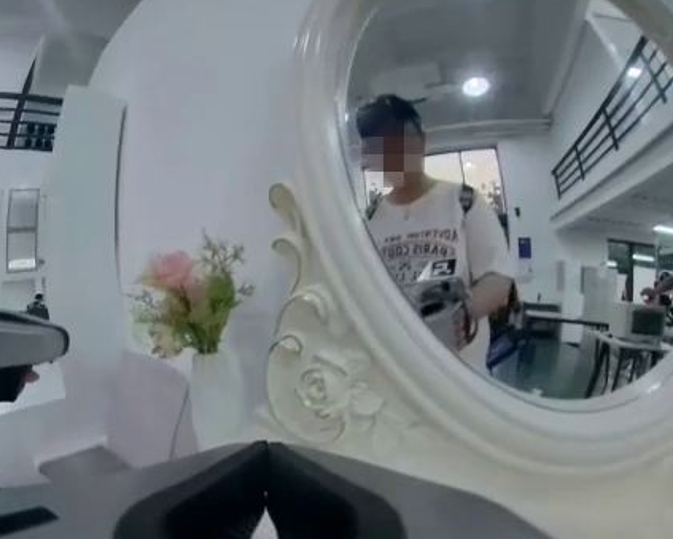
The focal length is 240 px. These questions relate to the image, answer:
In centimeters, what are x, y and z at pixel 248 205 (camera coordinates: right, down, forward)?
(-12.7, -10.0, 35.0)

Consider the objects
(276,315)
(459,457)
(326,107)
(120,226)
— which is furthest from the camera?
(120,226)

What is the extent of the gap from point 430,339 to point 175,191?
54.1 centimetres

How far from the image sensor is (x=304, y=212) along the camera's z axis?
253mm

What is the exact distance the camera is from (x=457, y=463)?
0.599 feet

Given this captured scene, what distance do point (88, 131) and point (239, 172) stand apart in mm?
833

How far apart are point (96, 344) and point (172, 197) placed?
58.7cm

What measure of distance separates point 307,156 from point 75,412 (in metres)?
0.974

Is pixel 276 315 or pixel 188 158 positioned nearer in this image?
pixel 276 315

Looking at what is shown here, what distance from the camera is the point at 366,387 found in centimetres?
22.7

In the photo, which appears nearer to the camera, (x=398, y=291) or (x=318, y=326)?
(x=398, y=291)

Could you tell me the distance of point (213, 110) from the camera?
399mm

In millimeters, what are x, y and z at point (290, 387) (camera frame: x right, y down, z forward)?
(-52, 142, 262)

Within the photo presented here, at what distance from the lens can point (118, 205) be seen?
0.643m

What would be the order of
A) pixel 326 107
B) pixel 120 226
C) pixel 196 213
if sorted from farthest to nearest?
pixel 120 226, pixel 196 213, pixel 326 107

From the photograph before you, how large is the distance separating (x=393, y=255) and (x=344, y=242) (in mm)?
49

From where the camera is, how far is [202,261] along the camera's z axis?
0.702 feet

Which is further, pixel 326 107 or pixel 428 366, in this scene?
pixel 326 107

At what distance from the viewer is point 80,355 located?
0.454 m

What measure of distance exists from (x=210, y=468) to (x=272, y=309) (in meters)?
0.274

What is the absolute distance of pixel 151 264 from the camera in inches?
7.93

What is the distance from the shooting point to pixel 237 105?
370mm

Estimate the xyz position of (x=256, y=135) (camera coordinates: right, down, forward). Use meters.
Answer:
(-0.111, -0.212, 0.349)
